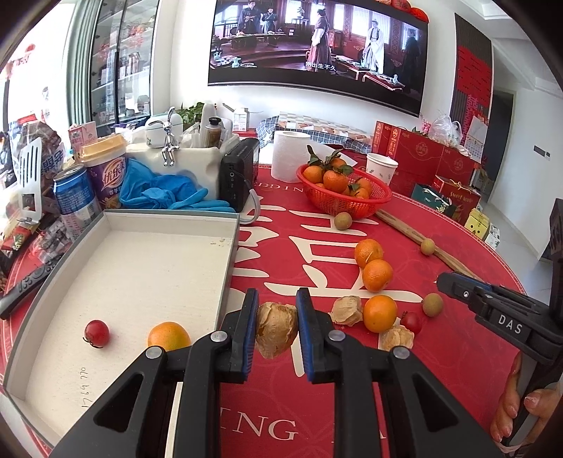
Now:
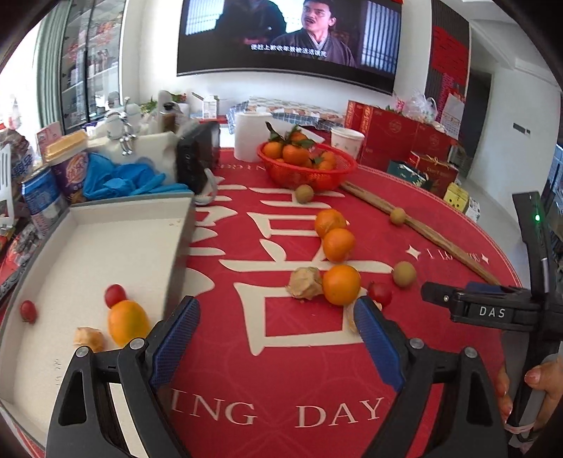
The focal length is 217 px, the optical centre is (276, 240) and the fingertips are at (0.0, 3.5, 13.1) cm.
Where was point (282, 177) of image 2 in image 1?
[322, 202]
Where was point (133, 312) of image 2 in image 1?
[175, 334]
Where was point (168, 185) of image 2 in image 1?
[209, 200]
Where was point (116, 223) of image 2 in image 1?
[154, 234]
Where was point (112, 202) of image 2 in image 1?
[151, 213]
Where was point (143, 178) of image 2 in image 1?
[184, 191]
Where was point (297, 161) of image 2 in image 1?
[337, 187]
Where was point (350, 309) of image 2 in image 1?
[386, 337]
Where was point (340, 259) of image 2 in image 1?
[377, 289]
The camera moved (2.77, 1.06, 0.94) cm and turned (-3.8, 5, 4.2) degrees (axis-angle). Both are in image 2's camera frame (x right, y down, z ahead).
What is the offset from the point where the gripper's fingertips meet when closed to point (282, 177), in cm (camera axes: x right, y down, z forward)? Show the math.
Same point in image 1: (322, 202)
Lens distortion: small
Corrected for the turn = (322, 202) rotated by (3.8, -5, -4.2) degrees = (300, 185)
Shift in x = 300 - 282 = 18 px
Pixels from centre = 300 - 276 = 24 px
Depth = (focal length * move right - pixels from centre * move ahead) / shift = (217 * 2.77 - 24 * 0.94) / 18 = (601.09 - 22.56) / 18 = 578.53 / 18 = 32.1 cm
Right of the camera ≈ 1.0 cm
Down from the camera ≈ -9.6 cm
Offset = (right, down, depth) - fingertips = (1.0, -9.6, 32.1) - (0.0, 3.5, 13.1) = (1.0, -13.1, 19.0) cm
Is that point where the fingertips would close? no
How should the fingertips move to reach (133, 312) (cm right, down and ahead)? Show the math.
Same point in image 1: (175, 334)
Lens distortion: too large to triangulate
Depth ≈ 12.4 cm
Right of the camera ≈ -10.2 cm
Down from the camera ≈ 5.1 cm
Offset = (right, down, depth) - fingertips = (-10.2, 5.1, 12.4) - (0.0, 3.5, 13.1) = (-10.2, 1.6, -0.7) cm
Is that point where the fingertips would close? no
